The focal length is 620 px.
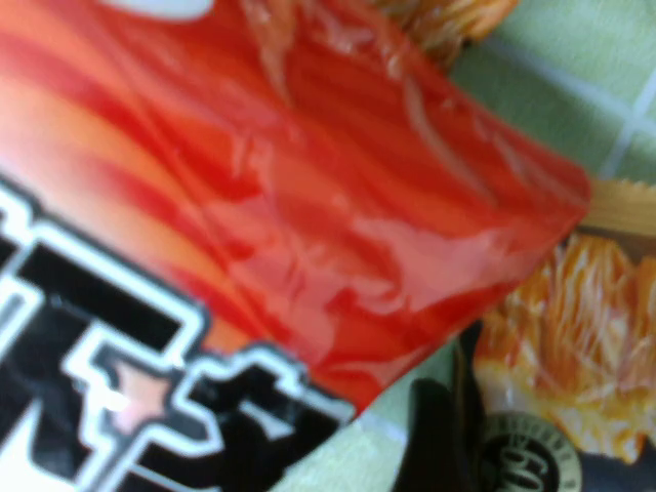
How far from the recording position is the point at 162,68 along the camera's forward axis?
0.062 metres

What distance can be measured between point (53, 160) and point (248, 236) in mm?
20

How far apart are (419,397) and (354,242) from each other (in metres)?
0.043

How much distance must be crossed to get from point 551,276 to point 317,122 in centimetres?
6.0

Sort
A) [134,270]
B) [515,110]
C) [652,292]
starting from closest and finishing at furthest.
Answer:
[134,270] < [652,292] < [515,110]

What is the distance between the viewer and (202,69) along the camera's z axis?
0.064 metres

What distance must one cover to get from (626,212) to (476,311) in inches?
1.71

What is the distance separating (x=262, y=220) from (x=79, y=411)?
27mm

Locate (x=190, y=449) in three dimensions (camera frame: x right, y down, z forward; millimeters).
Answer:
(-15, 20, 68)

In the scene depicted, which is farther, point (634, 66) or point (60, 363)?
point (634, 66)

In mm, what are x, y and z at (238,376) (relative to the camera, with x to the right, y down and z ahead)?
(-10, 13, 68)

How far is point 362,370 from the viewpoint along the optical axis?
77mm

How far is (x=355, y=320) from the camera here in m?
0.075

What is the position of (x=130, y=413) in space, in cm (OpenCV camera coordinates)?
(-2.0, 1.6, 6.5)

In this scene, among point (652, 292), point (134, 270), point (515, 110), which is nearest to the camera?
point (134, 270)

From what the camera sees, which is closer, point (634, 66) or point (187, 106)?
point (187, 106)

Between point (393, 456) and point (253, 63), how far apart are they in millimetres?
90

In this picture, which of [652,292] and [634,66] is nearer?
[652,292]

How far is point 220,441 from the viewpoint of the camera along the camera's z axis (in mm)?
69

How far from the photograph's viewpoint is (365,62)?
0.082 meters

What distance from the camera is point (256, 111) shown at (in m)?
0.067

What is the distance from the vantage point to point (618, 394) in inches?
4.32

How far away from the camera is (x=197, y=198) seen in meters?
0.063
